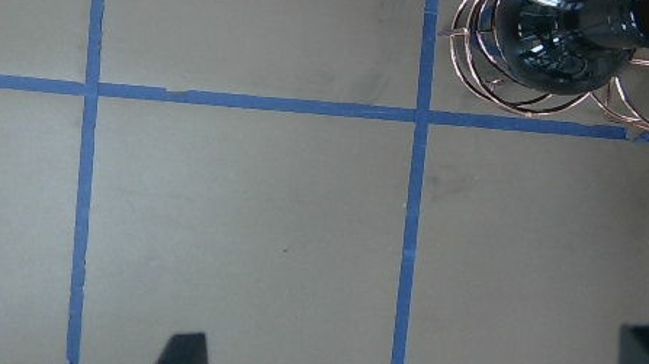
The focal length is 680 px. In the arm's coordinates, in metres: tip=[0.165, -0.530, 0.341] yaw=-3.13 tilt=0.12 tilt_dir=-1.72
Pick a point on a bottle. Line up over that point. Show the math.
Bottle: pixel (564, 26)
Where the gripper would land: (368, 175)
Offset right in the image ≈ 0.088 m
Offset up in the image ≈ 0.089 m
Image right, in the arm's axes = (cos(yaw), sin(yaw)) = (cos(-3.13), sin(-3.13)) = (-1.000, -0.012)
Image up, in the arm's axes = (-sin(yaw), cos(yaw)) = (0.012, -1.000)
Move = offset right × image right + offset up × image up = 0.088 × (-1.000, -0.012) + 0.089 × (0.012, -1.000) = (-0.087, -0.090) m
Goal = tip + move = (0.165, -0.530) + (-0.087, -0.090) = (0.078, -0.620) m
Length of the move = √((-0.087)² + (-0.090)²) = 0.125 m
Lined up already (within 0.02 m)? 0.125 ≥ 0.02, so no
